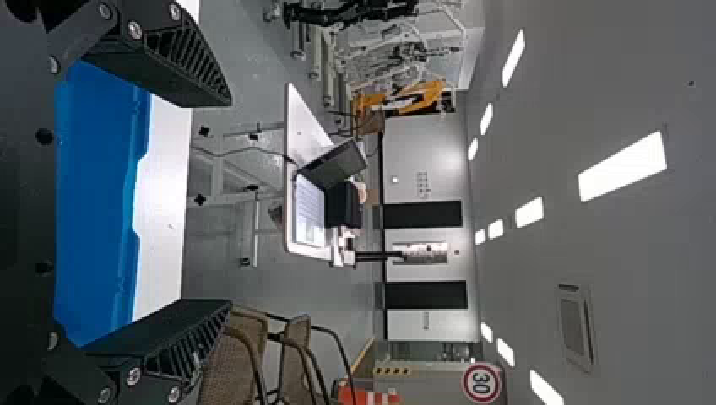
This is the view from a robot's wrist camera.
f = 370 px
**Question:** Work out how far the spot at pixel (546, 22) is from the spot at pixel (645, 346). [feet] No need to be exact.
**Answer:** 12

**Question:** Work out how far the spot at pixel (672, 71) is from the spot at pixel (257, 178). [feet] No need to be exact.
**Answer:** 9

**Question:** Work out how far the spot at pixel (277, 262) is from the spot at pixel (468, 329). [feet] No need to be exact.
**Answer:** 24

